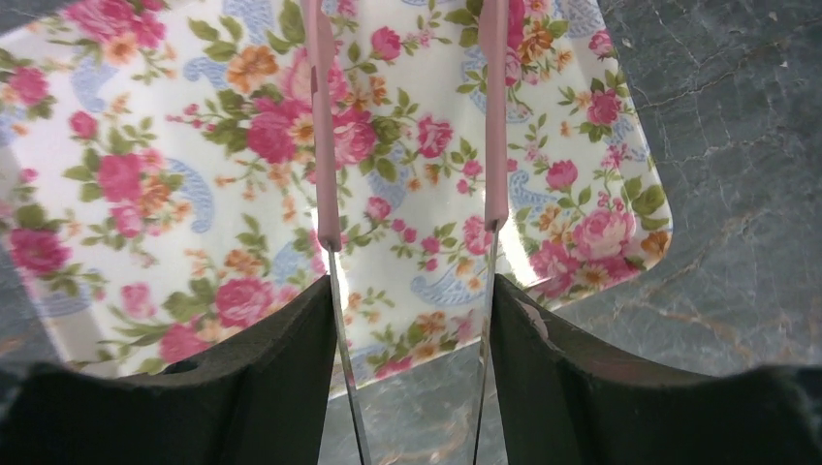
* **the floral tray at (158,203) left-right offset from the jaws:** left by 12.7 cm
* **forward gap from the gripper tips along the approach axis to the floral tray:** 6.4 cm
